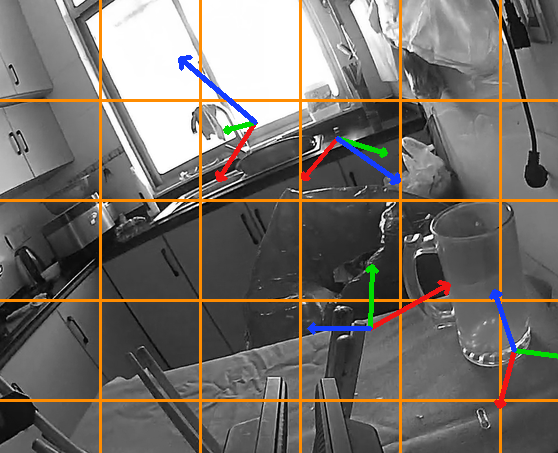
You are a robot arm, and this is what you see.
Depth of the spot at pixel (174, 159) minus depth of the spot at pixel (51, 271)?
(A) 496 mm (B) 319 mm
(A)
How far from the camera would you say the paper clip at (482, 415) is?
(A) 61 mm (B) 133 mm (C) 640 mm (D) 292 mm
(D)
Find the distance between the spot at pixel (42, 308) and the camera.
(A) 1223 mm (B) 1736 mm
(A)
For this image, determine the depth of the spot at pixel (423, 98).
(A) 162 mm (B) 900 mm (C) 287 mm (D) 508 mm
(B)
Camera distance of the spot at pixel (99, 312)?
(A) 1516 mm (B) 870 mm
(A)
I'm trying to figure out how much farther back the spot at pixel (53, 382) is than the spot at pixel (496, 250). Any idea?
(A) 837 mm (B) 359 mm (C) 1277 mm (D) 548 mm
(A)
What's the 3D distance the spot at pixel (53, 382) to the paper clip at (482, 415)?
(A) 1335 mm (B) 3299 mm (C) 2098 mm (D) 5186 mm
(A)
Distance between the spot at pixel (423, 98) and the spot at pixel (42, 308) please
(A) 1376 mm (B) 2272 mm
(A)
